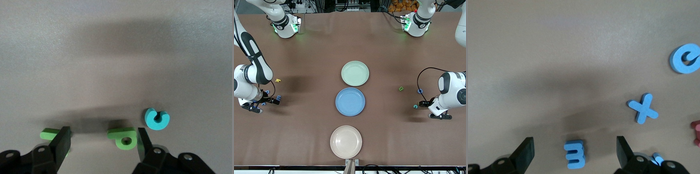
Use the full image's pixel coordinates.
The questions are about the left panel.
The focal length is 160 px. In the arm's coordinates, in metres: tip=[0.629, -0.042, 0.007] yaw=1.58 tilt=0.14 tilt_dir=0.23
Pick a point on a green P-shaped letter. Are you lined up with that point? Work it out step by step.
Green P-shaped letter: pixel (123, 137)
Spot straight below the gripper: (103, 132)
Offset right in the picture ≈ 0.022 m
Offset up in the picture ≈ -0.007 m
Picture right, in the arm's axes = (cos(yaw), sin(yaw)) = (cos(1.58), sin(1.58)) = (-0.009, 1.000)
Picture up, in the arm's axes = (-sin(yaw), cos(yaw)) = (-1.000, -0.009)
Move = offset right × picture right + offset up × picture up = 0.022 × (-0.009, 1.000) + (-0.007) × (-1.000, -0.009) = (0.007, 0.022) m
New position = tip + move = (0.629, -0.042) + (0.007, 0.022) = (0.636, -0.020) m
Distance to move = √(0.007² + 0.022²) = 0.023 m
Lined up (within 0.02 m)? 0.023 ≥ 0.02, so no
